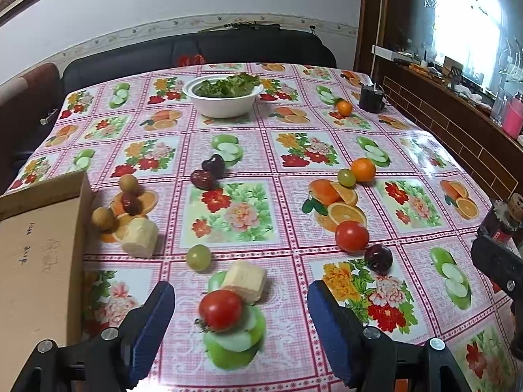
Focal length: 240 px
Not the length, the width: how wide is the green grape @ (198, 257), in inches?
0.9
Can you see whether the red tomato @ (220, 308) or the green grape @ (198, 257) is farther from the camera?
green grape
Work out how far the cardboard box is from the camera's viewpoint. [inches]
9.0
